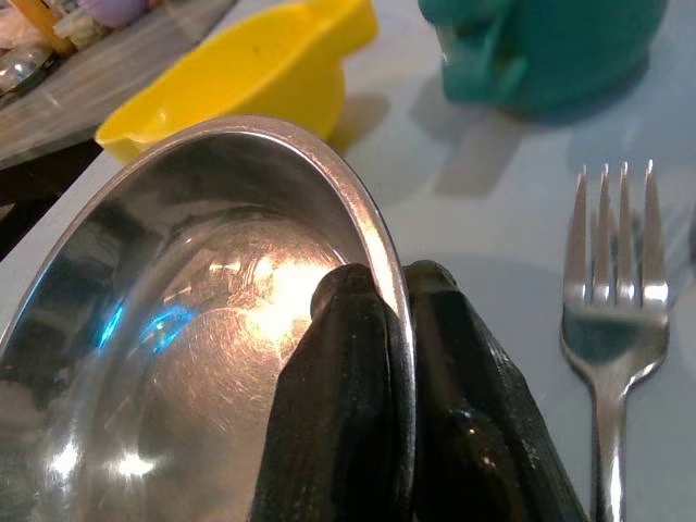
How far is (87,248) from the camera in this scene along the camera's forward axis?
158 mm

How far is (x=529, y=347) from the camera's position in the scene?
0.364 ft

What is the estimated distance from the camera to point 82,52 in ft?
2.45

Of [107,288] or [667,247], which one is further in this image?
[107,288]

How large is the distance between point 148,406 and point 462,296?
4.50 inches

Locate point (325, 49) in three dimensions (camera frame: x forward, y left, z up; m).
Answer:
(0.159, 0.008, 0.075)

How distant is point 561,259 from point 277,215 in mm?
82

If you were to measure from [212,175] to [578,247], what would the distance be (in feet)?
0.35

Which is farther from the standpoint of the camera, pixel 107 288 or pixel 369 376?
pixel 107 288

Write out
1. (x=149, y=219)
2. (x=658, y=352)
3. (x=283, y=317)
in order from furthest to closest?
(x=149, y=219) → (x=283, y=317) → (x=658, y=352)

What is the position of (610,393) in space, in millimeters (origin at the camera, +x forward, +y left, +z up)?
(94, -57, -29)

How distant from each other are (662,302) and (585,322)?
0.056 ft

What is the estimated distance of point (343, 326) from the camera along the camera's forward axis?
6.7cm

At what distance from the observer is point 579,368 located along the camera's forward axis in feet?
0.33

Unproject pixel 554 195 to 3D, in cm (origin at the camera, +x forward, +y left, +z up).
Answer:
(13.6, -6.4, 1.9)

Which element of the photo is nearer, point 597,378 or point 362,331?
point 362,331

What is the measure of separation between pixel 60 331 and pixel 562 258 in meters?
0.17

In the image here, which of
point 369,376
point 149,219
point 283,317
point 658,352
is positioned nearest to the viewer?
point 369,376

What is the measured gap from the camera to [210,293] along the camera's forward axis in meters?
0.14

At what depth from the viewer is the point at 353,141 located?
0.21 metres

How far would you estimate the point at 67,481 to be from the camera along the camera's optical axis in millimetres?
142

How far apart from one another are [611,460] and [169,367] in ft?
0.41

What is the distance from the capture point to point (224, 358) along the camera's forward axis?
0.13 meters
